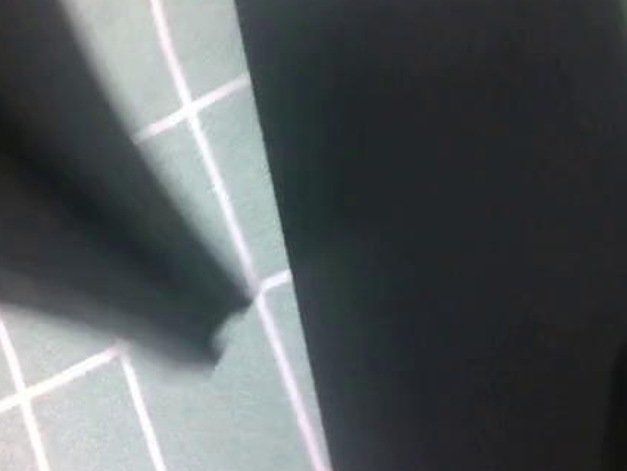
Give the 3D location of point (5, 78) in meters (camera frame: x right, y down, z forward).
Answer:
(-0.045, -0.023, 0.133)

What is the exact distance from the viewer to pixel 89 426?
0.27 meters

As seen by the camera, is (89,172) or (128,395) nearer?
(89,172)

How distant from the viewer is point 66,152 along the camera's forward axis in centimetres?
13.7

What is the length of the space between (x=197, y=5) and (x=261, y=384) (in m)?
0.11

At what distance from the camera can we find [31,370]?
0.28 metres

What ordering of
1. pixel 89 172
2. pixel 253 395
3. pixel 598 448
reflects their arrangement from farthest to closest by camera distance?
pixel 253 395, pixel 598 448, pixel 89 172

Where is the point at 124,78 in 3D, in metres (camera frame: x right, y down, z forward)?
(-0.057, -0.047, 0.271)

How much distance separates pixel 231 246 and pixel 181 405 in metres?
0.05

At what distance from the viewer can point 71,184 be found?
0.450ft

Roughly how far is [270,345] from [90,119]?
0.12 meters

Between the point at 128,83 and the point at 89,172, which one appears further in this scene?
the point at 128,83

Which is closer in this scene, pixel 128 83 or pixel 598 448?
pixel 598 448

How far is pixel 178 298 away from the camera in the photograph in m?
0.15

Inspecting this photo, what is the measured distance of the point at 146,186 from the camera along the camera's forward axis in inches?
5.90

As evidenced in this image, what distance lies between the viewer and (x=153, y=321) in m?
0.15

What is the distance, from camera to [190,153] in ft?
0.85

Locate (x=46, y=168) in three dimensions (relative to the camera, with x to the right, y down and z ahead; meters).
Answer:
(-0.040, -0.010, 0.135)

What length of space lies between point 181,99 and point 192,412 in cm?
9.0

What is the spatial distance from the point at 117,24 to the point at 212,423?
12.2cm

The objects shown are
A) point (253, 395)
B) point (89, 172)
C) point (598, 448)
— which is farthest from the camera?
point (253, 395)

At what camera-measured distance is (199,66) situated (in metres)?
0.26

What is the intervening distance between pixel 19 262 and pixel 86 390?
14.3cm
